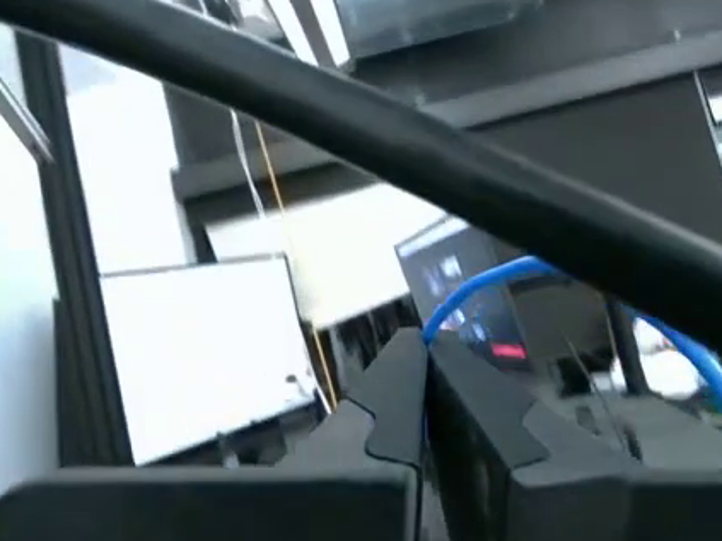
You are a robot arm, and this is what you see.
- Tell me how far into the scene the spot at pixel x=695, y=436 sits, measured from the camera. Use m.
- 0.98 meters
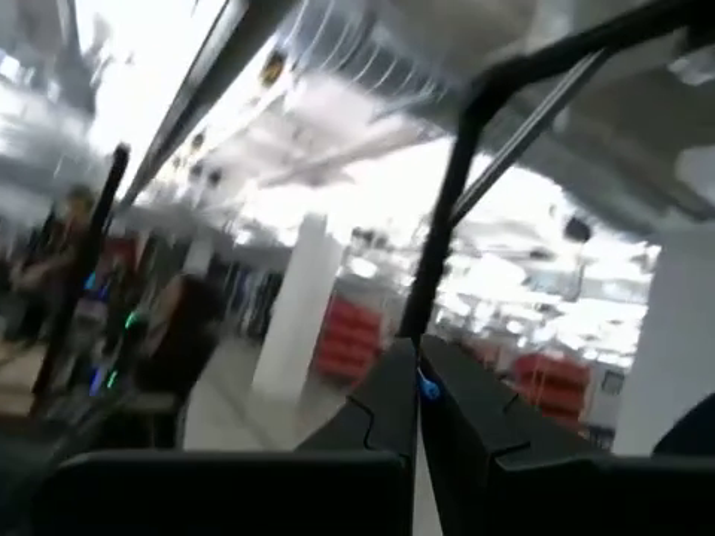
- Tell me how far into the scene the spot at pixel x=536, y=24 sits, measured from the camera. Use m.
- 1.93 meters
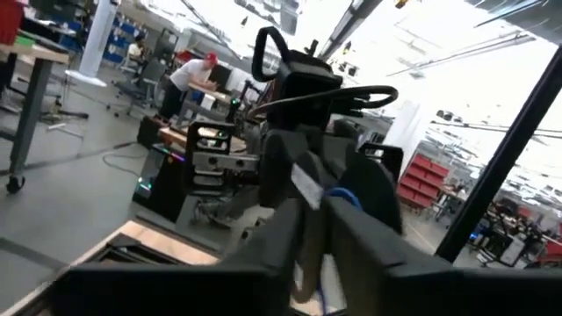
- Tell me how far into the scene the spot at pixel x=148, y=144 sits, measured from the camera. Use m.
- 3.60 meters
